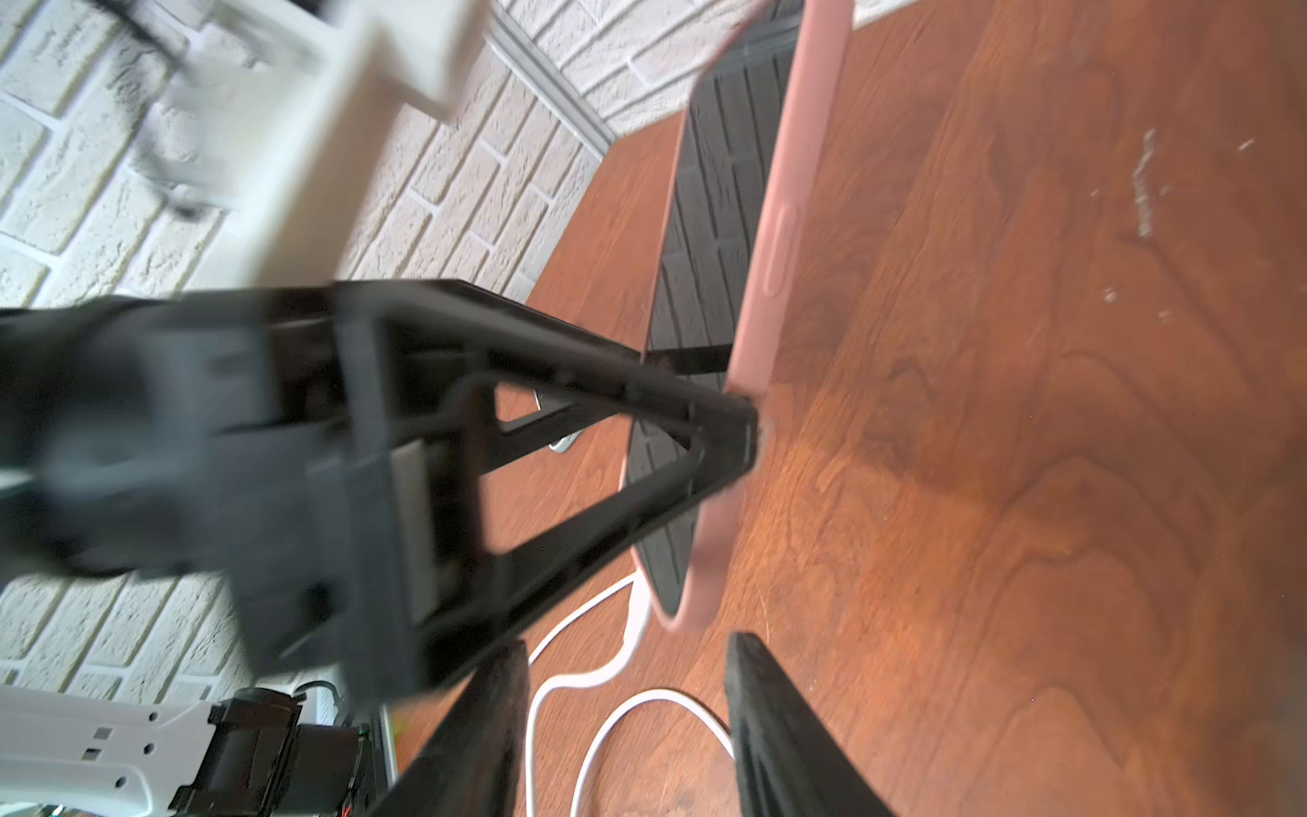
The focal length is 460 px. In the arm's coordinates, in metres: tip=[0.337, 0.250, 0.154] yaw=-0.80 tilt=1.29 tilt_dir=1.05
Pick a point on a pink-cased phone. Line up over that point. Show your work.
Pink-cased phone: at (773, 274)
Spot straight below the gripper: (633, 662)
Gap right in the image ≈ 0.054 m
Gap up in the image ≈ 0.064 m
Image right, in the arm's axes = (cos(yaw), sin(yaw)) = (cos(-0.80), sin(-0.80)) = (0.697, -0.717)
Image up, in the arm's axes = (-sin(yaw), cos(yaw)) = (0.717, 0.697)
Move = gap right × image right + gap up × image up = 0.054 × (0.697, -0.717) + 0.064 × (0.717, 0.697) = (0.084, 0.006) m
Goal = tip + move = (0.337, 0.250) + (0.084, 0.006) = (0.421, 0.256) m
Length of the move = √(0.084² + 0.006²) = 0.084 m
Lined up before the move (within 0.02 m)? 0.084 ≥ 0.02, so no
